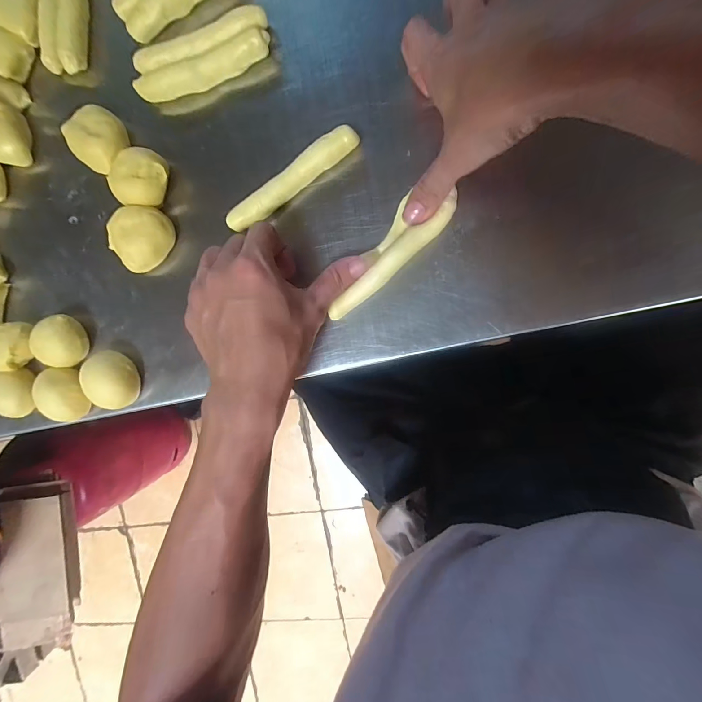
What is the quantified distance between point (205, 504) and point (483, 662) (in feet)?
0.587

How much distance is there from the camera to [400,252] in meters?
0.247

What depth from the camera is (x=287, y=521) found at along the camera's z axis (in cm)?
123.8

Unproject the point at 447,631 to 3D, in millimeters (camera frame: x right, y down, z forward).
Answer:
(58, 168, 212)

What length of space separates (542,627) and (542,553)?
54mm

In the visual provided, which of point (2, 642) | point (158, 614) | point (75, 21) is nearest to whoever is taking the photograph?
point (158, 614)

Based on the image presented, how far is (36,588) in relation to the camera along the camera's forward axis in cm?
69.0

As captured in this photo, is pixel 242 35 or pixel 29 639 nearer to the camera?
pixel 242 35

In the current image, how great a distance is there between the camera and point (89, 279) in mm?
310

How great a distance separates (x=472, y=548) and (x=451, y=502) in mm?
71

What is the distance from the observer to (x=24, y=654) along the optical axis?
1.312 m

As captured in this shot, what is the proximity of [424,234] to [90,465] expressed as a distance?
1111 millimetres

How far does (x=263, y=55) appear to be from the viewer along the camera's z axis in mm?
252

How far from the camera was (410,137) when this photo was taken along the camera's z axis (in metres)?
0.247

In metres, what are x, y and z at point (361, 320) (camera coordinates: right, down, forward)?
(0.008, -0.023, 0.268)

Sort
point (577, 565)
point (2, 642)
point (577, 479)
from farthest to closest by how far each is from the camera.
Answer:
1. point (2, 642)
2. point (577, 479)
3. point (577, 565)

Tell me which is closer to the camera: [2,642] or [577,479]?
[577,479]

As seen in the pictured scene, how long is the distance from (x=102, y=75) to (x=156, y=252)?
0.162 meters

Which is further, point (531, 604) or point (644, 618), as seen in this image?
point (531, 604)

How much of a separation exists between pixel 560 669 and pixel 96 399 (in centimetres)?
36.6

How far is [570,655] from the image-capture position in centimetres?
18.5

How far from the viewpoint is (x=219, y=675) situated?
0.688ft

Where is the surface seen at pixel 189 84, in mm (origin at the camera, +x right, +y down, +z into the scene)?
(-120, -198, 262)
